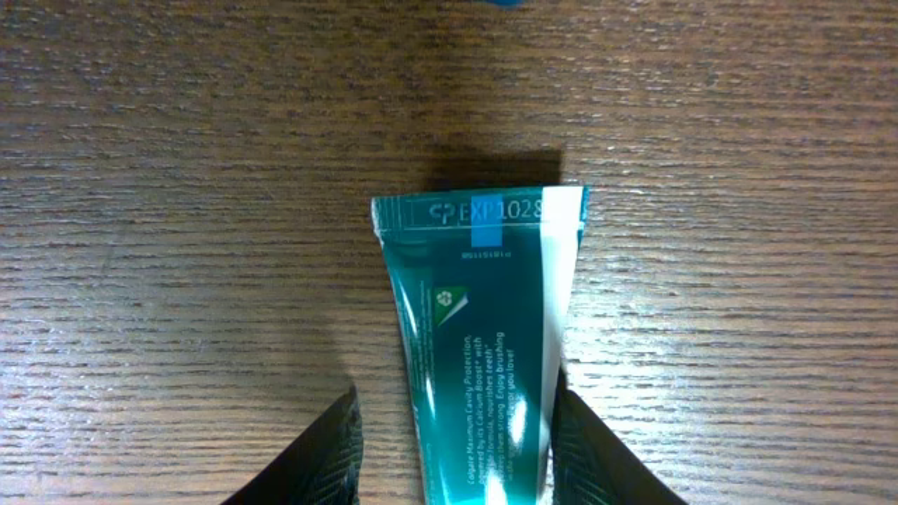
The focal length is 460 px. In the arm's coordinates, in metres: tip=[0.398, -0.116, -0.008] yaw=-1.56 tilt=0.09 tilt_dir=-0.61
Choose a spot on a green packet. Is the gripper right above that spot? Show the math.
Green packet: at (481, 244)
Going straight down, the gripper lands at: (444, 418)
Gap right in the picture: about 0.006 m
Gap up in the picture: about 0.041 m
Picture right, in the arm's axes = (cos(yaw), sin(yaw)) = (cos(-1.56), sin(-1.56)) = (0.011, -1.000)
Picture up, in the arm's axes = (-sin(yaw), cos(yaw)) = (1.000, 0.011)
Move = gap right * picture right + gap up * picture up = 0.006 * (0.011, -1.000) + 0.041 * (1.000, 0.011) = (0.041, -0.006) m
Goal = tip + move = (0.398, -0.116) + (0.041, -0.006) = (0.439, -0.122) m
Distance to move = sqrt(0.041^2 + (-0.006)^2) = 0.041 m
Lined up (within 0.02 m)? 0.041 >= 0.02, so no
